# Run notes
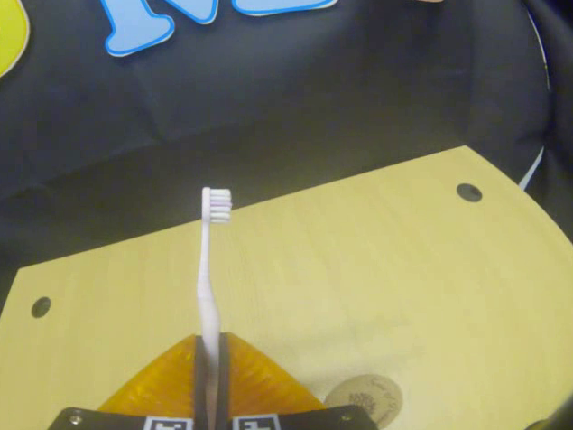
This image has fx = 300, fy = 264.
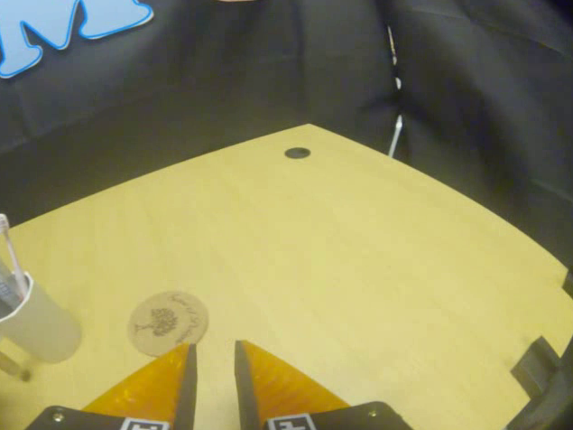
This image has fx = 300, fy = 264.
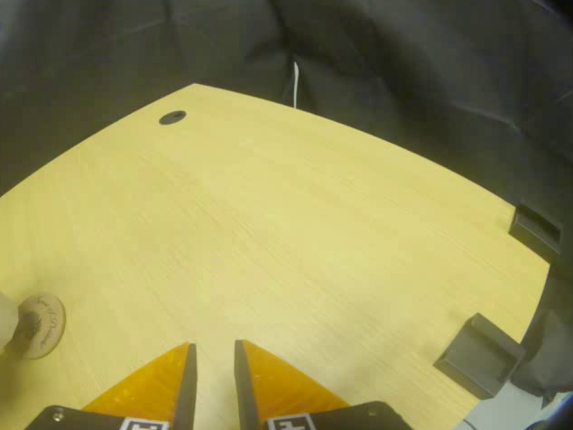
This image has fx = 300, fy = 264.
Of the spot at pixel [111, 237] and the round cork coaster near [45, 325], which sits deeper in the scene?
the spot at pixel [111, 237]
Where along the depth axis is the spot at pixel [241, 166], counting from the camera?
approximately 371 millimetres
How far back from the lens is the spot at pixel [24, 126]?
approximately 377 millimetres
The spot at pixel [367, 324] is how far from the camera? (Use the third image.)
approximately 216 millimetres
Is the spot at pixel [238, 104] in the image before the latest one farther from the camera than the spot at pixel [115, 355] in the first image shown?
yes
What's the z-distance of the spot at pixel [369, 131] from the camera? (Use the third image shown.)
approximately 611 millimetres
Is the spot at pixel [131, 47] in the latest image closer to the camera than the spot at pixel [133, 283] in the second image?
no
